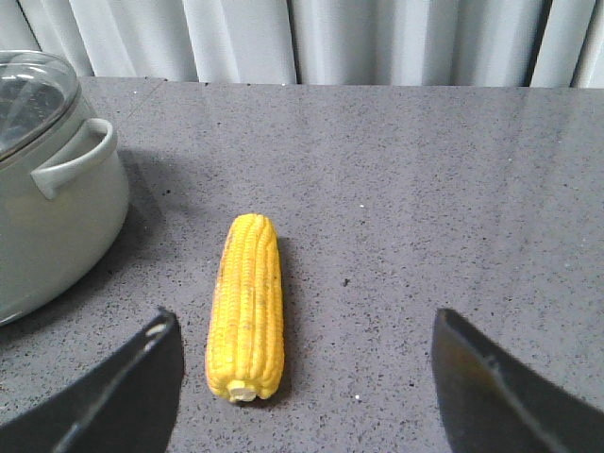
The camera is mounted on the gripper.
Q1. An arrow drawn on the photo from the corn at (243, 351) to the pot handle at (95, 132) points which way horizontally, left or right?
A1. Left

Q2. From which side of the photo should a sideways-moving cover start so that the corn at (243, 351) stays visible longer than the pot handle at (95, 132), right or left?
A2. Left

